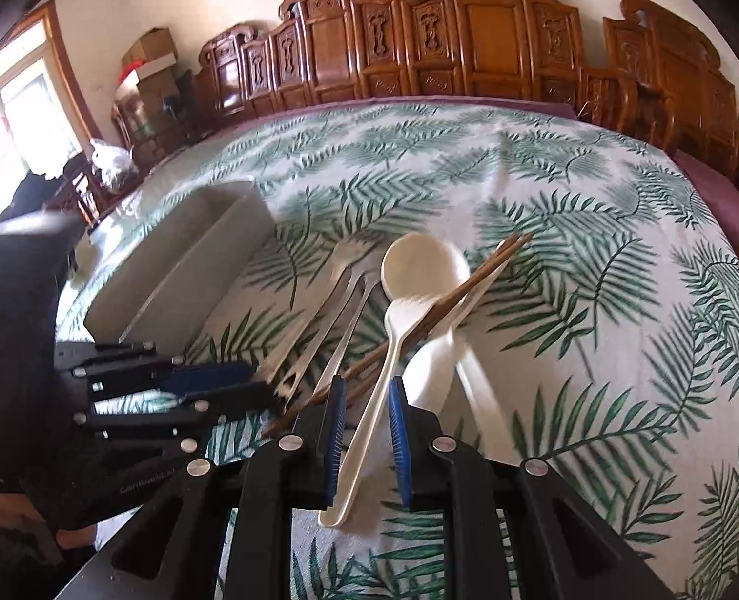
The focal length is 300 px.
[request] How far is point (136,181) from where the picture was taken?
A: 23.7 in B: 10.8 in C: 51.9 in D: 113.7 in
[reply] C
[request] Estimate how far from the lens point (329,73) is.
A: 91.3 in B: 19.7 in C: 42.4 in
[reply] C
[request] Find the distance between point (143,160) and the camera.
A: 49.8 in B: 94.7 in C: 13.8 in D: 26.3 in
[reply] A
[request] Point (152,353) is further than point (154,467) by how much?
A: 2.8 in B: 1.9 in
[reply] A
